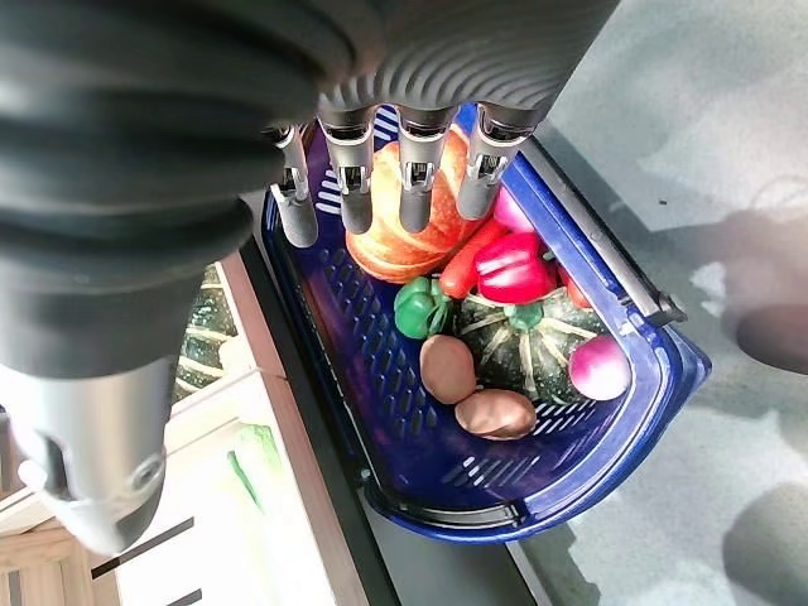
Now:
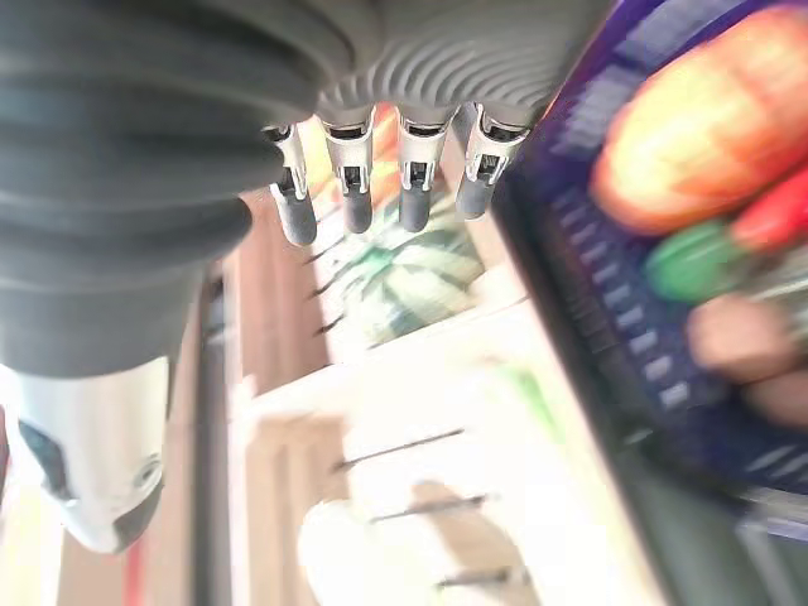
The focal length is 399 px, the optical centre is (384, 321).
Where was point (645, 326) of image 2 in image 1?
[383, 367]
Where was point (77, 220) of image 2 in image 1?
on the gripper
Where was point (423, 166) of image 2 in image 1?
on the gripper
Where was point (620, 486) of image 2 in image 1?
[357, 521]
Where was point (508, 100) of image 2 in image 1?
on the gripper
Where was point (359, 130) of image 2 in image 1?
on the gripper
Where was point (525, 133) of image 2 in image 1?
on the gripper
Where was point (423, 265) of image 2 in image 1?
hidden
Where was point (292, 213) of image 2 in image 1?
on the gripper
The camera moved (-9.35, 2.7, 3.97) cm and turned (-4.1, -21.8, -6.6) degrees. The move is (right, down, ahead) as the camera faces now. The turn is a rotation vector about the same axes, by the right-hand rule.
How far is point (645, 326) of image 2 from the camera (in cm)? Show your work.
Same point in image 1: (383, 367)
Lens distortion: small
Without the rotation = (383, 367) rotated by (4.1, 21.8, 6.6) degrees = (537, 349)
Disparity in x = 537 - 645 = -108 px
Pixels from centre = 537 - 384 = 153 px
Depth = (focal length * move right - pixels from centre * move ahead) / disparity = (399 * (-9.35) - 153 * 3.97) / (-108) = (-3730.65 - 607.41) / (-108) = -4338.06 / (-108) = 40.2 cm
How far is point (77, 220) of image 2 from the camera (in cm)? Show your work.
Same point in image 1: it moves with the camera, so can't triangulate
Depth ~ 4.9 cm
